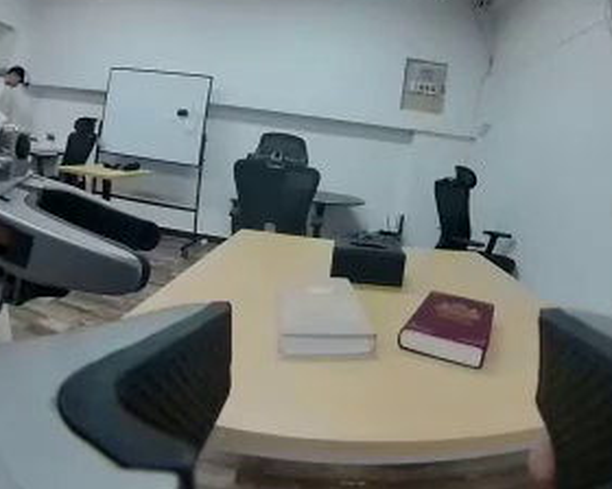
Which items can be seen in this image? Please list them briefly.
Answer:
Two books, a black box, a table, office chairs, a whiteboard, a person and gripper jaws.
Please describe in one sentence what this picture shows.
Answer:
The picture shows a room viewed from between gripper jaws, with objects resting on a light wooden table and office furniture in the background.
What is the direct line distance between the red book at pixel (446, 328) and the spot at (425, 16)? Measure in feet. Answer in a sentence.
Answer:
It comes to 10.8 ft.
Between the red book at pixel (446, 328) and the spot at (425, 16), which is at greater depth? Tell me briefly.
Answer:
the spot at (425, 16)
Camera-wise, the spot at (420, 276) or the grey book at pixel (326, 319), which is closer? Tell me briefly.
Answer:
The grey book at pixel (326, 319).
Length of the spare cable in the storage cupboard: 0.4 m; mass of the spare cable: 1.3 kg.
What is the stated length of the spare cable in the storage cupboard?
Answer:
0.4 m
